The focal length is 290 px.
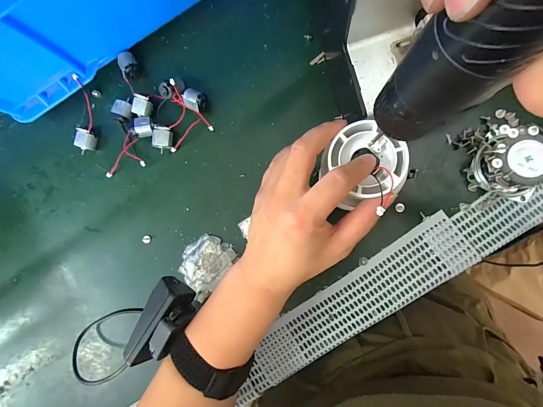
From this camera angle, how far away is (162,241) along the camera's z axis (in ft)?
1.023

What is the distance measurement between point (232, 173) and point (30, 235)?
0.246 m

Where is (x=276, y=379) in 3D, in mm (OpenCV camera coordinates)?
(5, 171, 283)

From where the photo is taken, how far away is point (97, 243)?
12.78 inches

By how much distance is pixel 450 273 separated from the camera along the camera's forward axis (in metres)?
0.264

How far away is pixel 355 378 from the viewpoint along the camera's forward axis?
0.935ft

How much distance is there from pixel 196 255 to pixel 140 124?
145 mm

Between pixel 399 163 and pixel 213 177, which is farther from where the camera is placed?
pixel 213 177

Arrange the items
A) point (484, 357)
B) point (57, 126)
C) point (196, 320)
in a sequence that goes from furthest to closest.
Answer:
point (57, 126)
point (484, 357)
point (196, 320)

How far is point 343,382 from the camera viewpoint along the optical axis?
11.28 inches

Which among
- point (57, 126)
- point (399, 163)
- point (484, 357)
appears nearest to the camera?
point (399, 163)

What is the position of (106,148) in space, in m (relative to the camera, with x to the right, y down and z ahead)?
(-0.185, -0.061, 0.327)

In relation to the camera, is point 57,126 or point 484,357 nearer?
point 484,357

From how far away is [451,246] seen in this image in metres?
0.267

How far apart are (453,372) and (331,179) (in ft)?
0.759

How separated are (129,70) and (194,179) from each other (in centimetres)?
12.8

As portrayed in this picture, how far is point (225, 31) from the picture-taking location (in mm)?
309

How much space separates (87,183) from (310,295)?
27.1cm

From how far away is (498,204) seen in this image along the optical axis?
0.264 meters

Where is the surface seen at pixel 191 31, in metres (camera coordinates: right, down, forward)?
(-0.085, -0.183, 0.310)

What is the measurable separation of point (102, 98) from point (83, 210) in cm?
12.6

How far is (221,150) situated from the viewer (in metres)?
0.304

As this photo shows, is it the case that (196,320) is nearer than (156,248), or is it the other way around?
(196,320)
